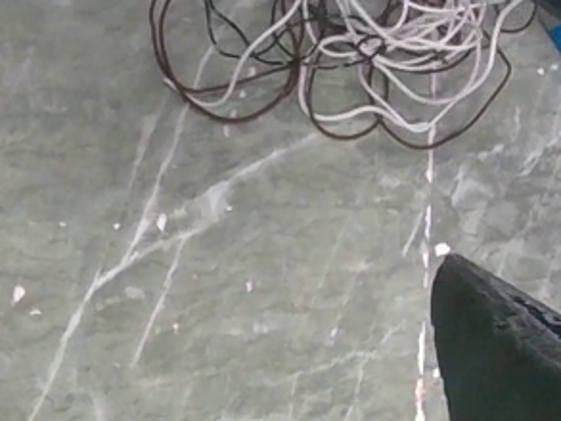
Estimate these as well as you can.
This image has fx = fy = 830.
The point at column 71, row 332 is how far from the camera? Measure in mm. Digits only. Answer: 337
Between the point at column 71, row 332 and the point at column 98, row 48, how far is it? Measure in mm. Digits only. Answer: 122
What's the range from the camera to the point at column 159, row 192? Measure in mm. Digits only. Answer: 359
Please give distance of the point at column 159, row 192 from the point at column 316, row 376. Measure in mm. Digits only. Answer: 110
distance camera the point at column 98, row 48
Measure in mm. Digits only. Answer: 354
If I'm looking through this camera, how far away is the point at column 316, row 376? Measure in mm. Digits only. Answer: 382
